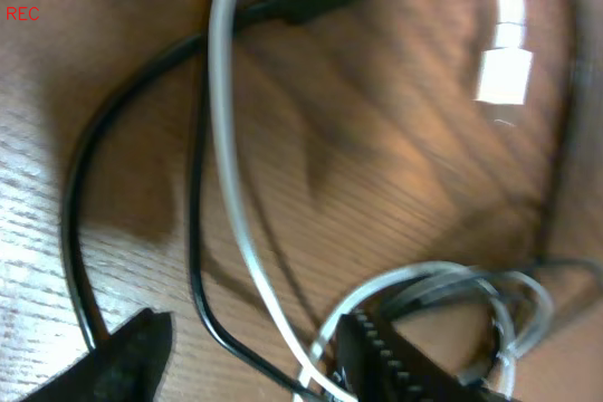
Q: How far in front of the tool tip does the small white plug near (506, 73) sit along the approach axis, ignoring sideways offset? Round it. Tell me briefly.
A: Around 0.08 m forward.
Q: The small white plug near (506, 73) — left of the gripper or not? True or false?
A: false
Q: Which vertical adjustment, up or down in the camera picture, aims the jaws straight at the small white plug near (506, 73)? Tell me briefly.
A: Shift up.
